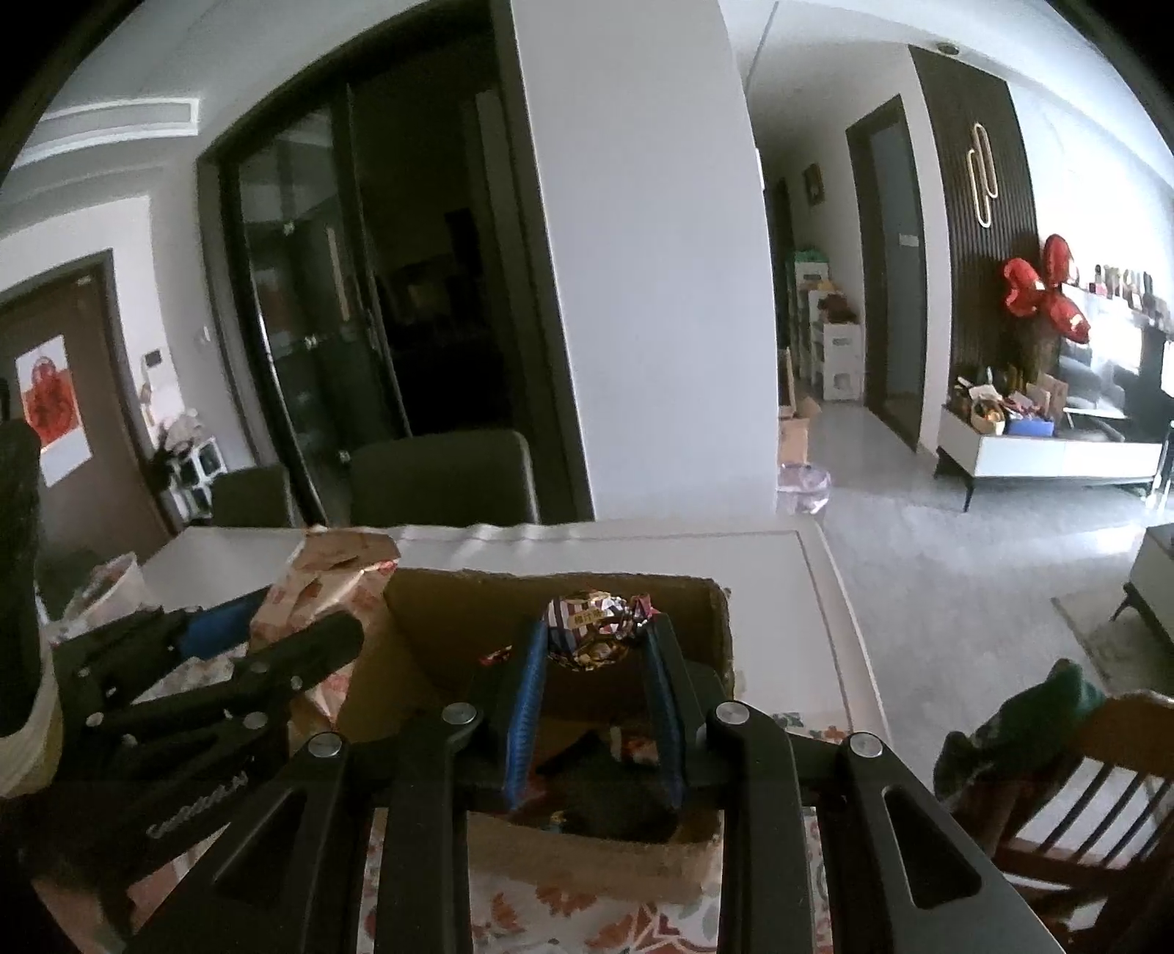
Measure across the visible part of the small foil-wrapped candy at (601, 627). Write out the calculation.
True size: about 2.0 cm
Endpoints: (597, 590), (605, 665)
Size in the image = sqrt((605 - 597)^2 + (665 - 590)^2) = 75 px
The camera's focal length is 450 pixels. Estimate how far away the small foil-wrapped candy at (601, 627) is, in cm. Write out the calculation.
Distance = focal length * true size / size in the image = 450 * 2.0 / 75 = 12.0 cm
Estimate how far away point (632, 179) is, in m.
0.959
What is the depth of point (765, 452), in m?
1.282
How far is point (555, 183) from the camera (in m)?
0.989
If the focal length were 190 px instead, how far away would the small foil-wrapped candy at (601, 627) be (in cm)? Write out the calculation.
Distance = focal length * true size / size in the image = 190 * 2.0 / 75 = 5.1 cm
